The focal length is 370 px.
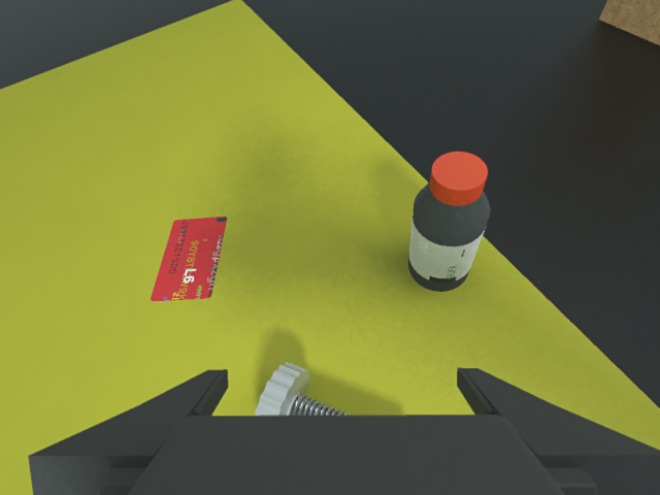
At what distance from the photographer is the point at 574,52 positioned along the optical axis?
1710 millimetres

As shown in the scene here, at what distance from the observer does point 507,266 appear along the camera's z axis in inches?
11.35

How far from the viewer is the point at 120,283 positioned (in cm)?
32.8

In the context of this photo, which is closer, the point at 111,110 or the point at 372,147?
the point at 372,147

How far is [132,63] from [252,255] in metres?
0.414

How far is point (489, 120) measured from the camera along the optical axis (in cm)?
153.7

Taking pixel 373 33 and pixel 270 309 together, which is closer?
pixel 270 309

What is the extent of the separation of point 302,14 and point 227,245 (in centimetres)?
237.4

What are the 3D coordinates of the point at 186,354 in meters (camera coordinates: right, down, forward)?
(-0.110, 0.081, 0.283)

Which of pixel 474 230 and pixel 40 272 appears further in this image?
pixel 40 272

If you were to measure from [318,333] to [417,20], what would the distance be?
2.255 m

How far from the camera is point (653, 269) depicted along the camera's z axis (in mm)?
1099

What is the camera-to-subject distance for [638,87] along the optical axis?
5.017 feet

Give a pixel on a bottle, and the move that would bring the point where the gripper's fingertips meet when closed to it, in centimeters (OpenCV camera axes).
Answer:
[449,222], offset (6.6, -6.6, 7.5)

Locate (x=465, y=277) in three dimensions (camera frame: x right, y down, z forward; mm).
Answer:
(103, 23, 281)

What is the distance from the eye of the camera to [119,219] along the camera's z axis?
371 millimetres

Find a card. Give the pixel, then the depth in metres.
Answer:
(190, 260), 0.330 metres

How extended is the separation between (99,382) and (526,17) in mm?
2405

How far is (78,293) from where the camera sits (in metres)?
0.327
